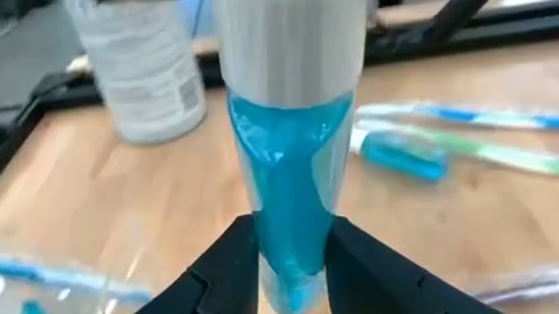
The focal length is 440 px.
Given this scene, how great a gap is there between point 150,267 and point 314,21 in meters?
0.309

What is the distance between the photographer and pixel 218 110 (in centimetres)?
50.0

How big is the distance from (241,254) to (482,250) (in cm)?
26.8

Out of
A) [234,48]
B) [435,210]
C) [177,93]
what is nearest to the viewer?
[234,48]

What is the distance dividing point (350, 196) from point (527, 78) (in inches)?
9.77

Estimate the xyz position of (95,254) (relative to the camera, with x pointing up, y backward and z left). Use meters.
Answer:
(-0.079, -0.346, 0.149)

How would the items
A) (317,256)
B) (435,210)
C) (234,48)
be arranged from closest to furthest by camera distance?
1. (234,48)
2. (317,256)
3. (435,210)

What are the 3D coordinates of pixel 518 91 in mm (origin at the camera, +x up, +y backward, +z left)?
(64, -447, -235)

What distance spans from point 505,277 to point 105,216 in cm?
31.2

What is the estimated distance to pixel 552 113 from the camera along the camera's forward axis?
411 mm

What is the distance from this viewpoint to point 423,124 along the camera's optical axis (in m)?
0.419

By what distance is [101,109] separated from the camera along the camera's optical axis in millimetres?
542

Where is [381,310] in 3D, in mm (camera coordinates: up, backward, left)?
(-24, -70, -16)

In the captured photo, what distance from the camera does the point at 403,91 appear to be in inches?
18.78

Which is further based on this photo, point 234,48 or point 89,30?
point 89,30

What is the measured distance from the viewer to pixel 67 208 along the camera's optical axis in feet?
1.303

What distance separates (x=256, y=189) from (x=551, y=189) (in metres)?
0.330

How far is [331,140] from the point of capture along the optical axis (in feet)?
0.247

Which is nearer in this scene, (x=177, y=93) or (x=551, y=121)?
(x=551, y=121)

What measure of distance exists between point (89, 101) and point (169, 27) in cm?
20.1

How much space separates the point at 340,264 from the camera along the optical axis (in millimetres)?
89

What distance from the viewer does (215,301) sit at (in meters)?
0.064

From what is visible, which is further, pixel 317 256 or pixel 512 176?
pixel 512 176
